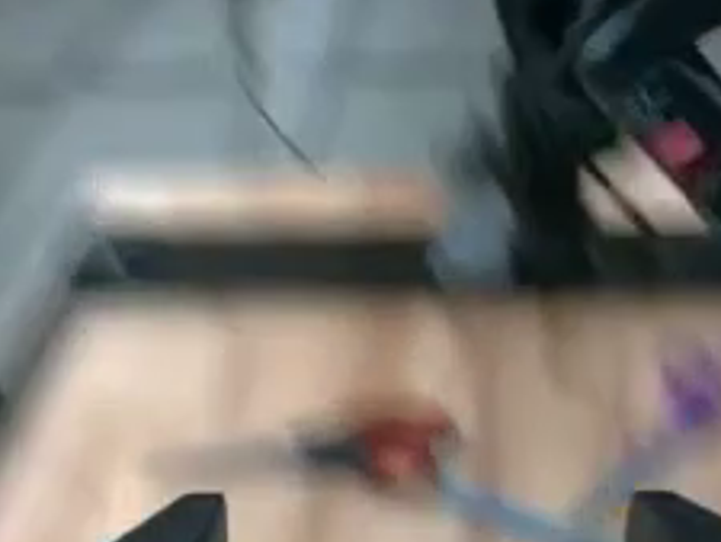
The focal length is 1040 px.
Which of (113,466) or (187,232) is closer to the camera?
(113,466)

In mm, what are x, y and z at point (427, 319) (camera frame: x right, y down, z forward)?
(48, 36, 747)

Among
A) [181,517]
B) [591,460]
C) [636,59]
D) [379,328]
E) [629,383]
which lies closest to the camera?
[181,517]

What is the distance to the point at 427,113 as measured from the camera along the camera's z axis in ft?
9.486

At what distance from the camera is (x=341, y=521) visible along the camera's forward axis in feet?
1.970

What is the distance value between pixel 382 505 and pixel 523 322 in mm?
191

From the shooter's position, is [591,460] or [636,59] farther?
[591,460]

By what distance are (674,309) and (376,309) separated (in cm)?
20.9

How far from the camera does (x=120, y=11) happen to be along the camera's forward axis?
12.295 feet

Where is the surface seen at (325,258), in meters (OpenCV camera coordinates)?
(-0.027, -0.009, 0.803)

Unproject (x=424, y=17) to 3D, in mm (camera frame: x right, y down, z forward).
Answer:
(205, -808, 3417)

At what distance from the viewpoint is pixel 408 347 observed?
0.722 m

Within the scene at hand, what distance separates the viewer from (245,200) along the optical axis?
890 mm

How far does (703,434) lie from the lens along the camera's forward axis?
24.70 inches

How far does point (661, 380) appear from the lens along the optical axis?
668 millimetres

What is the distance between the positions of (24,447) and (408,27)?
9.358ft

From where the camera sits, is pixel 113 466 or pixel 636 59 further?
pixel 113 466

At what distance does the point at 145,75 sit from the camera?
128.77 inches

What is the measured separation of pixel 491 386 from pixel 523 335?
0.188 ft

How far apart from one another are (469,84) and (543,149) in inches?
92.70

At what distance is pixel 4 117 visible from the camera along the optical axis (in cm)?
314.1

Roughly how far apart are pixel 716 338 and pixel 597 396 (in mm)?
99

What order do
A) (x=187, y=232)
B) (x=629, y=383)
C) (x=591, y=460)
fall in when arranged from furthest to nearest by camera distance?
(x=187, y=232), (x=629, y=383), (x=591, y=460)
